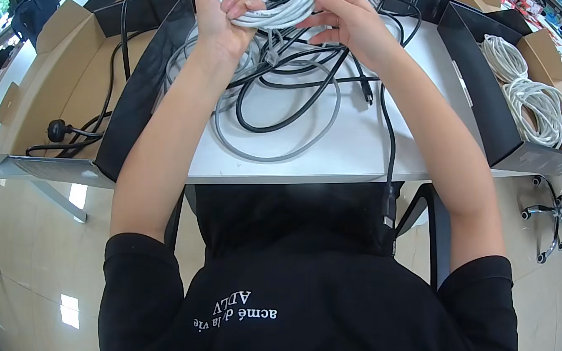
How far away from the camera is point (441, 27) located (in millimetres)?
405

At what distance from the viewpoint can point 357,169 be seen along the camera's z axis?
11.31 inches

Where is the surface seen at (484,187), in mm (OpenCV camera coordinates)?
(224, 16, 219)

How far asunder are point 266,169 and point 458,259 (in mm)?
249

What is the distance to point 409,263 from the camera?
3.102ft

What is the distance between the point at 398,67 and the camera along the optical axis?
23.2 cm

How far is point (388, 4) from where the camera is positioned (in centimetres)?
41.3

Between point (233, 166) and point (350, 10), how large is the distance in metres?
0.211

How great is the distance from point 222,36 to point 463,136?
27.6 centimetres

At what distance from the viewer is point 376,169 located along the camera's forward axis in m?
0.286

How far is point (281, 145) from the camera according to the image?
0.297 meters

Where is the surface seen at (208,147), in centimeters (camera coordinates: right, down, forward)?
(-8.7, -3.3, 29.4)

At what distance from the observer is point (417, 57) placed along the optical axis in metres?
0.369

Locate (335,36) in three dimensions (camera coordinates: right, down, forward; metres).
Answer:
(0.065, -0.173, 0.279)

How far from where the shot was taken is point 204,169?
284mm
